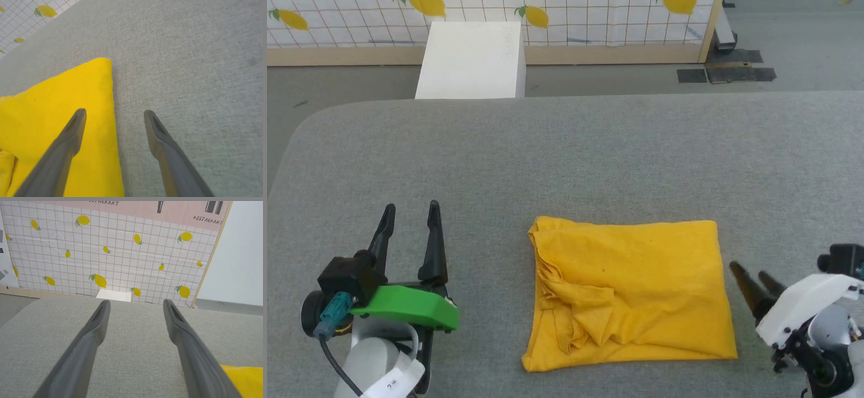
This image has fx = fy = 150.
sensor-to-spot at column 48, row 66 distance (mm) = 231
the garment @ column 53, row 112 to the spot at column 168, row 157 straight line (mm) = 134
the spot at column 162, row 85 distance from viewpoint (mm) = 141
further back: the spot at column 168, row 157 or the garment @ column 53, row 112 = garment @ column 53, row 112
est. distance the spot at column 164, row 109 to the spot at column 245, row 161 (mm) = 63
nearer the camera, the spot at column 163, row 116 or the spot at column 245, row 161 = spot at column 245, row 161
